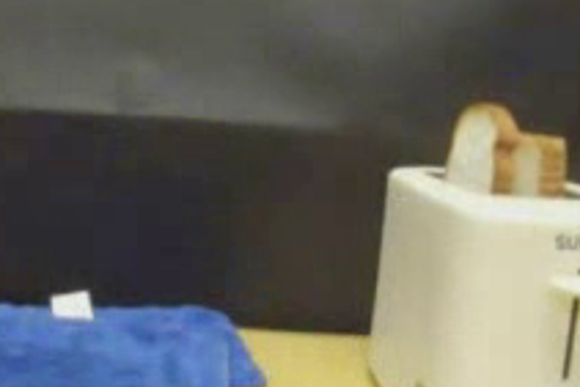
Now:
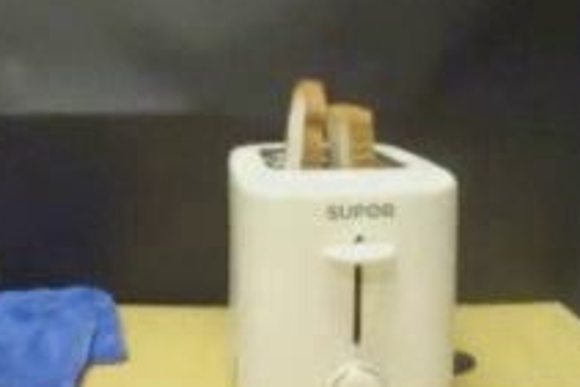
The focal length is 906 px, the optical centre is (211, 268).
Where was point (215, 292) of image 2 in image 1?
[351, 318]
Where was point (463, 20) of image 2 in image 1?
out of view
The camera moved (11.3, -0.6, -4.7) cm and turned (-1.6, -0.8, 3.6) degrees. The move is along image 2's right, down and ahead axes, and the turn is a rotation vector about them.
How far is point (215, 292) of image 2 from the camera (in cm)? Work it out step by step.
Same point in image 1: (351, 318)
Lens distortion: too large to triangulate
Estimated depth ≈ 79.3 cm
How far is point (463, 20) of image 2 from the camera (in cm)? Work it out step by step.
Same point in image 1: out of view, so can't triangulate
Estimated depth ≈ 67.2 cm
